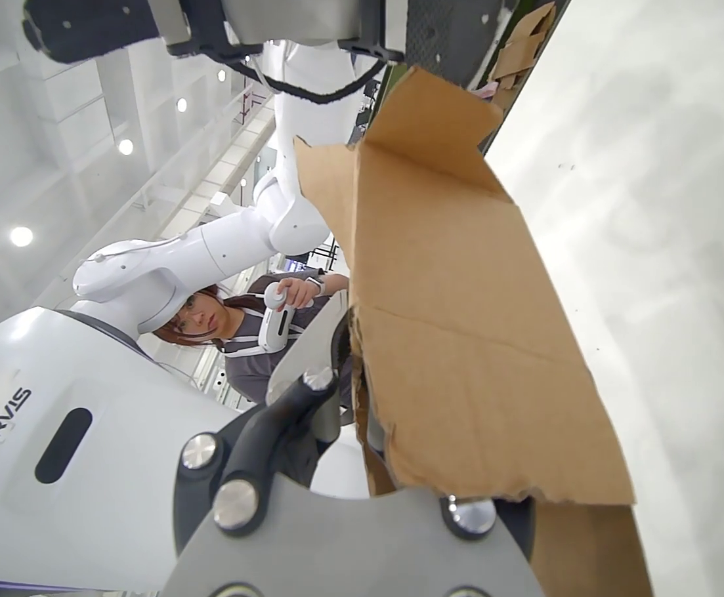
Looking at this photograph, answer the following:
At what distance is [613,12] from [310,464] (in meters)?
0.491

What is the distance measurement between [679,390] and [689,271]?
0.081m

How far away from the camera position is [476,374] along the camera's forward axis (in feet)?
0.250

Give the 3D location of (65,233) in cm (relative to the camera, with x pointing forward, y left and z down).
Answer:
(405.5, 407.4, -89.1)

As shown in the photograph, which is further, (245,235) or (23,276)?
(23,276)

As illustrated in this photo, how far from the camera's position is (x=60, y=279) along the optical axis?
4.052 m

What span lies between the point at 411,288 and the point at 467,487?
48 mm

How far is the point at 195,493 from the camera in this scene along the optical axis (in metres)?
0.066

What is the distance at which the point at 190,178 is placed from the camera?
18.806 feet

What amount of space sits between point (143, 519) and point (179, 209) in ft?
20.976

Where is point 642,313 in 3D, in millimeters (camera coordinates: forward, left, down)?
(226, -216, 12)

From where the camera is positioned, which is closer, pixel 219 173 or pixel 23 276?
pixel 23 276

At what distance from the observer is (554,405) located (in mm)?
77

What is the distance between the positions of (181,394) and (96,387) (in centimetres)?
8.9

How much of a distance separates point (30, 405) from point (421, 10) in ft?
1.376

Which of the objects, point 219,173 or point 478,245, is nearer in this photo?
point 478,245

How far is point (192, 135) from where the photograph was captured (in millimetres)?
5623

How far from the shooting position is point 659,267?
217 millimetres

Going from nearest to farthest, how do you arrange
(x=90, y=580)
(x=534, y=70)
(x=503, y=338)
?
(x=503, y=338) < (x=90, y=580) < (x=534, y=70)

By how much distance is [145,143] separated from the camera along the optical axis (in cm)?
466.6

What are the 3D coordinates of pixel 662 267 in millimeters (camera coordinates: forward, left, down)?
(215, -225, -23)

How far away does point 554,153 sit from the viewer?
0.354 metres

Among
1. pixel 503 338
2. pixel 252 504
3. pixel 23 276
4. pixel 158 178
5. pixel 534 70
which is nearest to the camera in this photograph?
pixel 252 504
